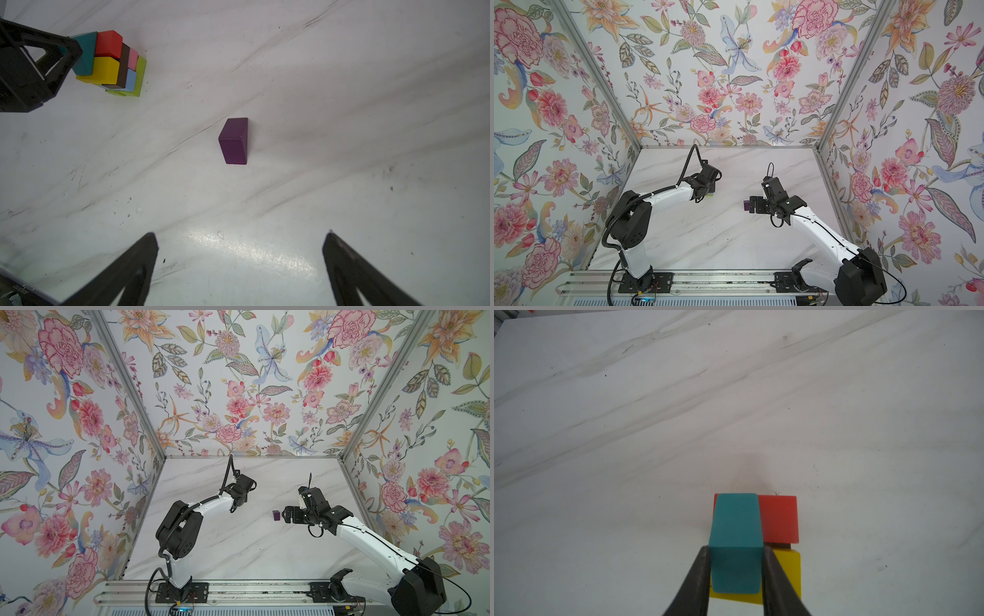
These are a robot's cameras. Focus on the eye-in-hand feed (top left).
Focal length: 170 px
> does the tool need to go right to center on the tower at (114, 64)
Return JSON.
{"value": false}
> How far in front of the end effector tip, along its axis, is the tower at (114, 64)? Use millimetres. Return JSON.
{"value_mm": 198}
